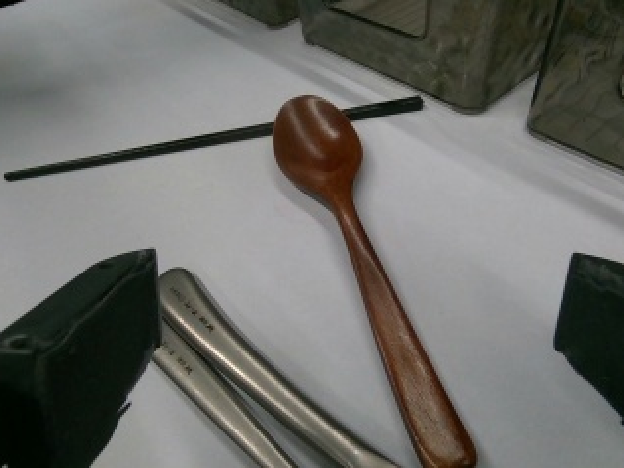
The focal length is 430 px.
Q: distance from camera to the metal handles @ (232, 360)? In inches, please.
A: Approx. 5.8in.
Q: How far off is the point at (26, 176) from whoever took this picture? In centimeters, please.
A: Approx. 24.8cm.
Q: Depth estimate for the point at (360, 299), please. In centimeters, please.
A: Approx. 16.1cm.
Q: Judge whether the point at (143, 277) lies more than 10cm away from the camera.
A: No.
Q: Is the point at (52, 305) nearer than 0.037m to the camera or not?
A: No.
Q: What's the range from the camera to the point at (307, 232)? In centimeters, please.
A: Approx. 18.6cm.
